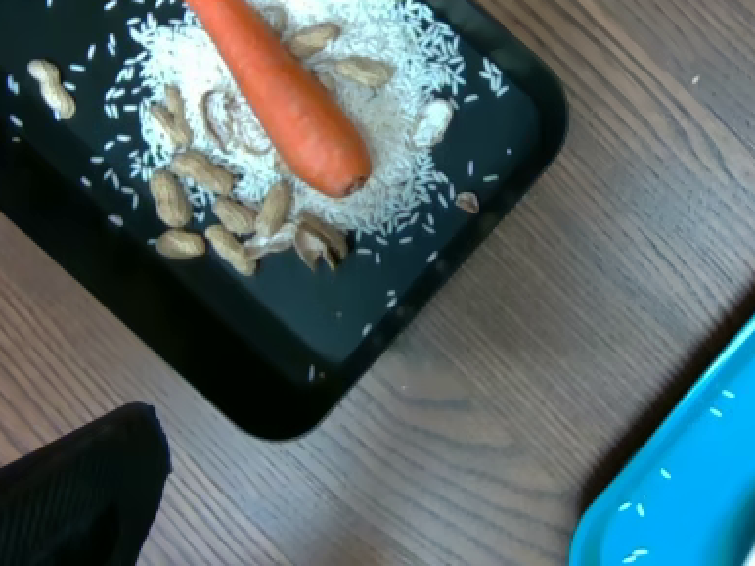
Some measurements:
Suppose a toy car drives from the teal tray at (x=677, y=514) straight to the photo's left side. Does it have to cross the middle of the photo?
yes
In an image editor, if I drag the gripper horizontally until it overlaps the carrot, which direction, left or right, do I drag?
left
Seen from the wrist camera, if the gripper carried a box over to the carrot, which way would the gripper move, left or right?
left
